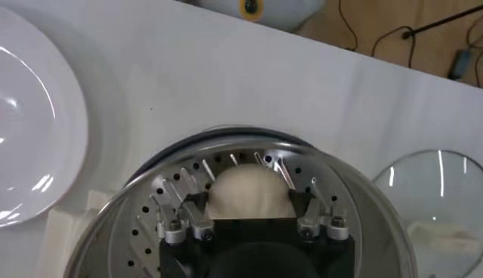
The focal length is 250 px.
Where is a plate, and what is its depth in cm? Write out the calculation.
Location: (42, 105)
Opposite edges: (43, 35), (43, 211)
Apparent span = 211 - 35 = 176 px
Real span ≈ 25.4 cm
Distance = focal length * real span / apparent span = 250 * 25.4 / 176 = 36.1 cm
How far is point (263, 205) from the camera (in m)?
0.227
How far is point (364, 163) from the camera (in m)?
0.425
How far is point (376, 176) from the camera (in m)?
0.429
